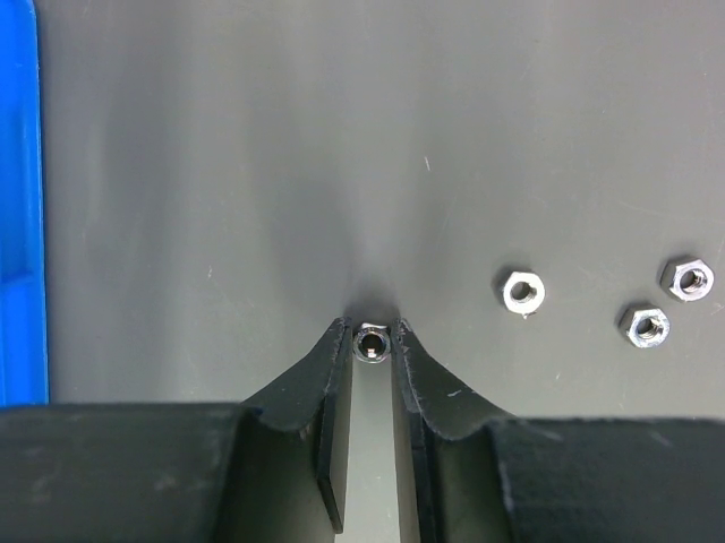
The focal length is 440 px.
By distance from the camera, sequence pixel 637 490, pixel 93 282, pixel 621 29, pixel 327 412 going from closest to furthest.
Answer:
1. pixel 637 490
2. pixel 327 412
3. pixel 621 29
4. pixel 93 282

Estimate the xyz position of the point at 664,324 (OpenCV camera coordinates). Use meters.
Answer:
(0.098, 0.017, 0.146)

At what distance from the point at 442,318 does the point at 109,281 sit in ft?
0.369

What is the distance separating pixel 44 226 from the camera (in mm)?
142

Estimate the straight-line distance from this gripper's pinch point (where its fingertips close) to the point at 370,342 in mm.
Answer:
5

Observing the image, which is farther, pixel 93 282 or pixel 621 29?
pixel 93 282

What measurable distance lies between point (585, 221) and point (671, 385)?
7.0 centimetres

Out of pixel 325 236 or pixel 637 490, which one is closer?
pixel 637 490

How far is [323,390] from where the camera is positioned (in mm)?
86

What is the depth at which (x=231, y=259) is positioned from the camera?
14.5cm

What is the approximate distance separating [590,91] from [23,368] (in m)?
0.197

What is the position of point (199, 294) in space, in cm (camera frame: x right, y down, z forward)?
(-5.6, 0.8, 14.8)

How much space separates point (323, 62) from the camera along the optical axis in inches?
5.12

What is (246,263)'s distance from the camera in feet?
0.477

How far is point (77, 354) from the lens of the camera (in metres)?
0.153

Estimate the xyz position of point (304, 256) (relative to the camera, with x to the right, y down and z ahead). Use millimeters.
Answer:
(-21, -5, 144)

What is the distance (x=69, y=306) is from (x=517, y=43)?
166mm

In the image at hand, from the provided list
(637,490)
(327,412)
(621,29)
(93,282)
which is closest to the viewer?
(637,490)

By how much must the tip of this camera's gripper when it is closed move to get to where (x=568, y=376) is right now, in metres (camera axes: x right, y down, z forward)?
(0.069, 0.017, 0.005)

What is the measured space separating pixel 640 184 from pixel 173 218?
0.488ft

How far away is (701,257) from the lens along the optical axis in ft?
0.472

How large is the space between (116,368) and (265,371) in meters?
0.053

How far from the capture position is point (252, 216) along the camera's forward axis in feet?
0.464

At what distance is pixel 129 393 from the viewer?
0.157 meters

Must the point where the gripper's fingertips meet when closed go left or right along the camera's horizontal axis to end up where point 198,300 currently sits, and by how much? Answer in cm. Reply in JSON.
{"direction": "left", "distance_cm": 5.8}

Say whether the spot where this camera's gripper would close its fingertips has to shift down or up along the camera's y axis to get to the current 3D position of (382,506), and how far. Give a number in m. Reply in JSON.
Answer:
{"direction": "down", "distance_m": 0.071}

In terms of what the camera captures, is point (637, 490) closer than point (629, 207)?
Yes
